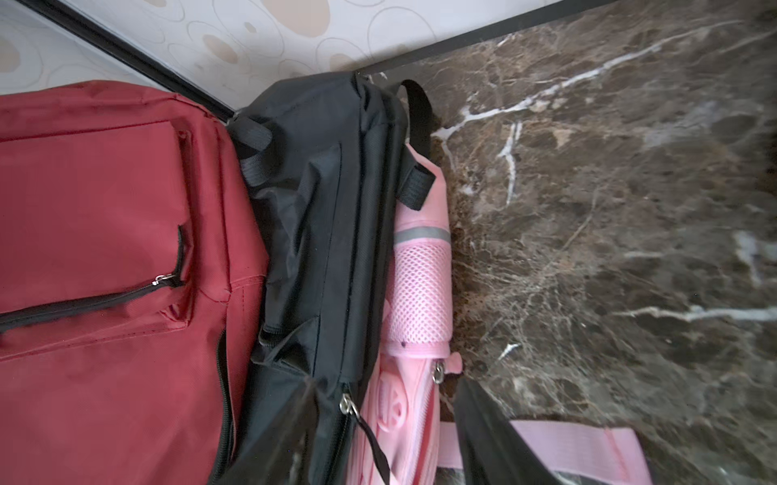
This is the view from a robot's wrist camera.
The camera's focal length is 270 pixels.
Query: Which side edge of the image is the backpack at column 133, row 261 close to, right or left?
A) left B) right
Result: A)
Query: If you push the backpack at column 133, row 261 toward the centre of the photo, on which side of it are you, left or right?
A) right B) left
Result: B)
